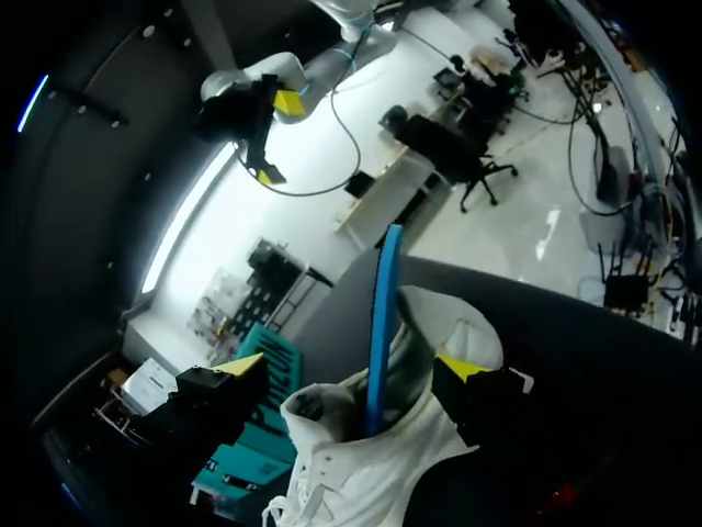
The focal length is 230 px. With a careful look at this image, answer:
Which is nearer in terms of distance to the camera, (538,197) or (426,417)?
(426,417)

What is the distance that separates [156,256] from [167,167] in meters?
1.217

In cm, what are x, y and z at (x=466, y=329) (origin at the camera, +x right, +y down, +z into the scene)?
(7.0, 3.7, 12.6)

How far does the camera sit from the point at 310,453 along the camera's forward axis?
0.104m

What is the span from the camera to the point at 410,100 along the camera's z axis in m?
2.903

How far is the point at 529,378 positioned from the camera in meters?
0.124

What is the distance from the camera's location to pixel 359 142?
9.562ft

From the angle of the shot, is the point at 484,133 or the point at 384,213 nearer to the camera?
the point at 484,133

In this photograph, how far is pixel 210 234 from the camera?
9.156 ft

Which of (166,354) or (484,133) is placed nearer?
(484,133)

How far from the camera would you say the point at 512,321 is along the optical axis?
17.5cm

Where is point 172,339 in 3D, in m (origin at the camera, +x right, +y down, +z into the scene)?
(-2.828, 1.109, 2.733)

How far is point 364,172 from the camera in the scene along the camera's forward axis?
2.731 meters

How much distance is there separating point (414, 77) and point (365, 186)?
2.419 metres

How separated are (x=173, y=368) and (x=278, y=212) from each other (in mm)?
2703

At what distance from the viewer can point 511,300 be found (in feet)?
0.624

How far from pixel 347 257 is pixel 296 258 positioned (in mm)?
674

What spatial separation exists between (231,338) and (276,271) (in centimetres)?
135.0

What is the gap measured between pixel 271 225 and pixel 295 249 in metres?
0.462

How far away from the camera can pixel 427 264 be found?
38.8 centimetres

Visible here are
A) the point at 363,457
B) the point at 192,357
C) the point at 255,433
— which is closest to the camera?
the point at 363,457

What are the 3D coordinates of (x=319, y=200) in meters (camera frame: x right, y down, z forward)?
(-0.423, -0.911, 2.947)

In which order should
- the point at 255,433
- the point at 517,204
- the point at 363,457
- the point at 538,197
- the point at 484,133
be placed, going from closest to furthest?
the point at 363,457
the point at 255,433
the point at 538,197
the point at 517,204
the point at 484,133
